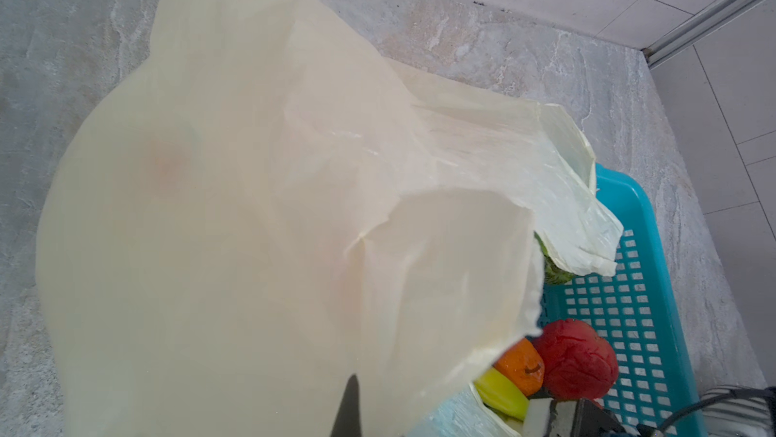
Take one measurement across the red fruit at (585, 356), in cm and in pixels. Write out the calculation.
Real size ≈ 6.7 cm
Edges: (544, 367), (613, 350)
Apparent size = √((613 − 544)² + (367 − 350)²) = 71 px
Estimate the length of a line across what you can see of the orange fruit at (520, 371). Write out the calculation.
Real size ≈ 3.8 cm
Edges: (511, 382), (538, 353)
Apparent size = √((538 − 511)² + (382 − 353)²) = 40 px
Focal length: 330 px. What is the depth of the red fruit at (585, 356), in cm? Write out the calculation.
Depth = focal length × real size / apparent size = 330 × 6.7 / 71 = 31.1 cm
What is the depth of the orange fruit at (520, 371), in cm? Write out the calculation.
Depth = focal length × real size / apparent size = 330 × 3.8 / 40 = 31.4 cm
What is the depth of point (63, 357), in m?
0.220
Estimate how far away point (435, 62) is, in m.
0.435
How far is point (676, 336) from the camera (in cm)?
30.4
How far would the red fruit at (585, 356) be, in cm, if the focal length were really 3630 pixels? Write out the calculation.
Depth = focal length × real size / apparent size = 3630 × 6.7 / 71 = 342.5 cm
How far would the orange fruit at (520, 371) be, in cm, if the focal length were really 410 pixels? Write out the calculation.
Depth = focal length × real size / apparent size = 410 × 3.8 / 40 = 39.0 cm
